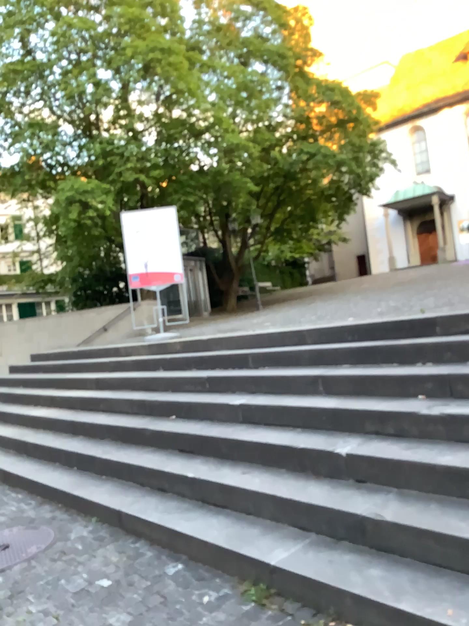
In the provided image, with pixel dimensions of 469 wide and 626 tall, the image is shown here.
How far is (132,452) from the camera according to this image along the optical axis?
13.1 feet

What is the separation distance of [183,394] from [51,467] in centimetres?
128

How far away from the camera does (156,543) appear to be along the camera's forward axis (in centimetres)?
292

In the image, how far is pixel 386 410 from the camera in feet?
10.0

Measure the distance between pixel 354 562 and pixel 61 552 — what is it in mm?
1773

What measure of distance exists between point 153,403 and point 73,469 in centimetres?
90

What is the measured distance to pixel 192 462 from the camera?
349 centimetres

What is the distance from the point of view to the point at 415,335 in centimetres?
360

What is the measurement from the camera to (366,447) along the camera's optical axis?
2795mm

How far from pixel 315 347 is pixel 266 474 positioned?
1.49 m

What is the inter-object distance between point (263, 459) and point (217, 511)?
1.38ft

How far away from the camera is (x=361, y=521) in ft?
7.54

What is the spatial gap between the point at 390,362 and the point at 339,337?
0.66 metres

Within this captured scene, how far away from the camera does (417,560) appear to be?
6.93 feet

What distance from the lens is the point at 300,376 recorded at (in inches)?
157

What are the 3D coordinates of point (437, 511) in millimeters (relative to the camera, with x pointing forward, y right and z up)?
(2201, 870, -873)

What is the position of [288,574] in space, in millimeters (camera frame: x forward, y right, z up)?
(2213, 235, -1151)

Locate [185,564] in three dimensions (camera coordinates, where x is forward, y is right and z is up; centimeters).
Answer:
(263, -24, -132)
